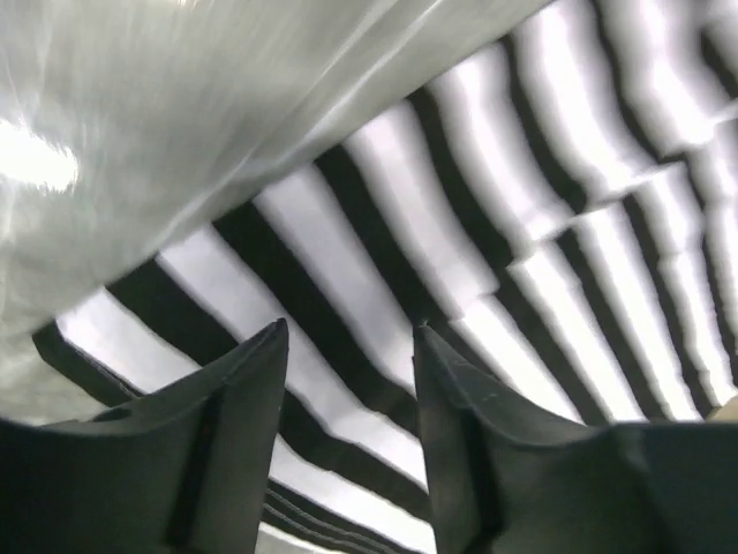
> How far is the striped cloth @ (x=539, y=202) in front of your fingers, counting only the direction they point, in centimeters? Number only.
8.3
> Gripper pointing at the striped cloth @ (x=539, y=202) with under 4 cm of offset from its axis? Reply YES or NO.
NO
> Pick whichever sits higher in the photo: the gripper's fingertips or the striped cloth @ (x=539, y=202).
the striped cloth @ (x=539, y=202)
